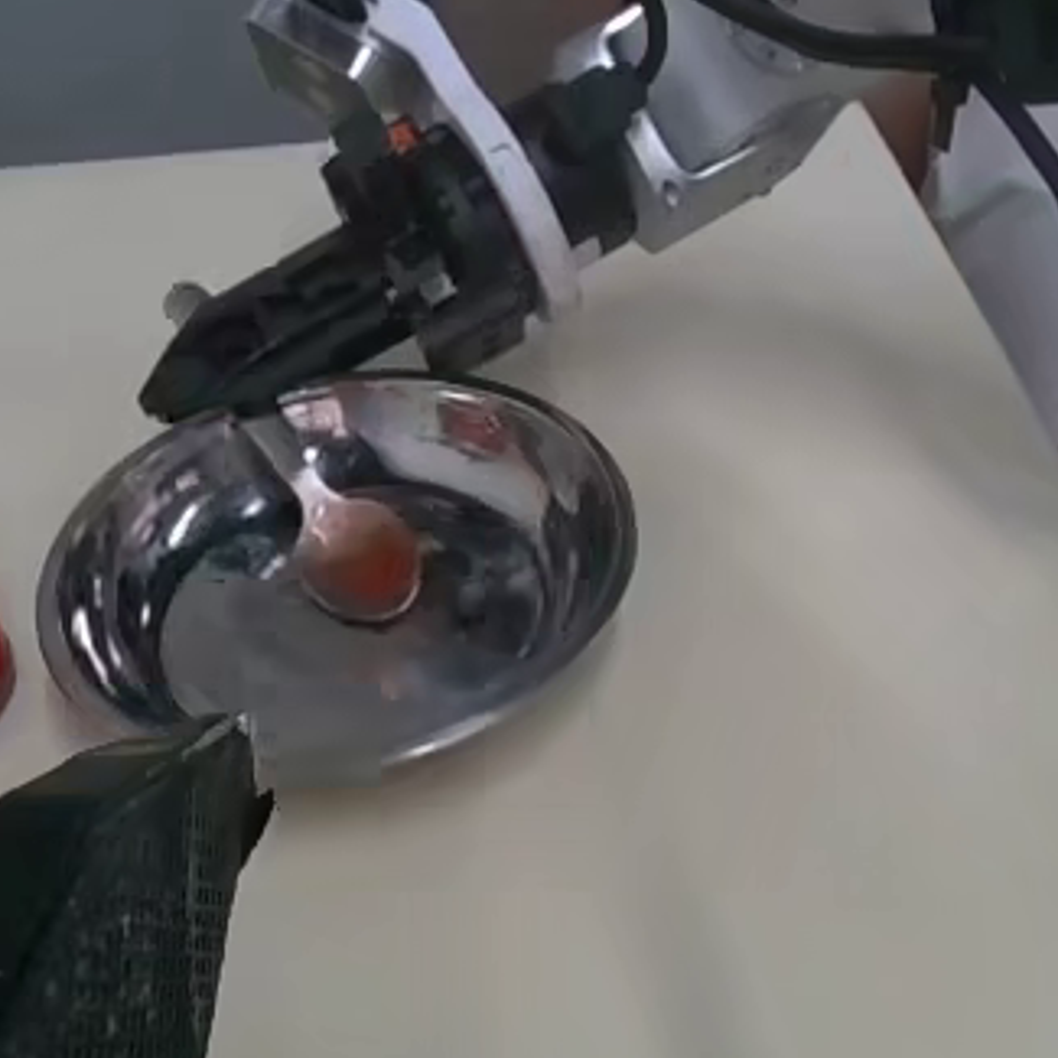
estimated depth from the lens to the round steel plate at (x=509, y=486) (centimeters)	33
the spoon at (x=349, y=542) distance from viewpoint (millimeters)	320
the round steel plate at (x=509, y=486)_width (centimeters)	14
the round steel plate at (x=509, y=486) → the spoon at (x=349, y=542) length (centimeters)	4
